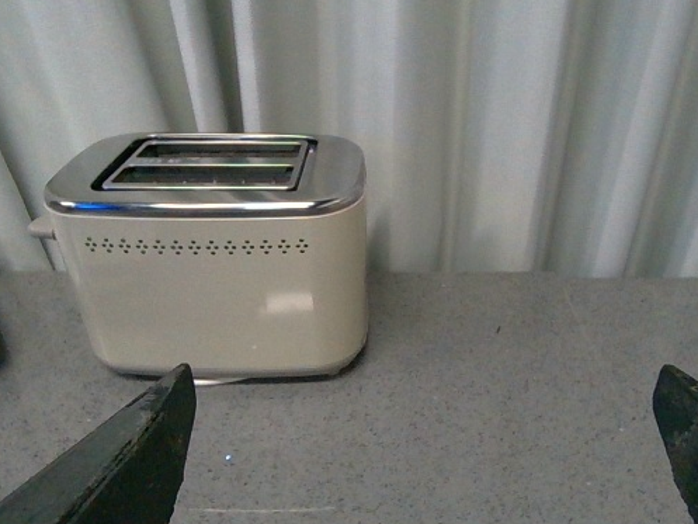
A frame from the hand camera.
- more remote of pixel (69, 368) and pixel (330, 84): pixel (330, 84)
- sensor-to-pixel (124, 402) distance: 19.2 inches
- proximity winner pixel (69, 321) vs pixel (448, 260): pixel (69, 321)
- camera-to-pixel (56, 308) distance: 24.0 inches
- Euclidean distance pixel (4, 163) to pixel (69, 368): 10.2 inches
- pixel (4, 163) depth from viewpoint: 24.5 inches
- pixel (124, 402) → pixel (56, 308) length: 7.3 inches
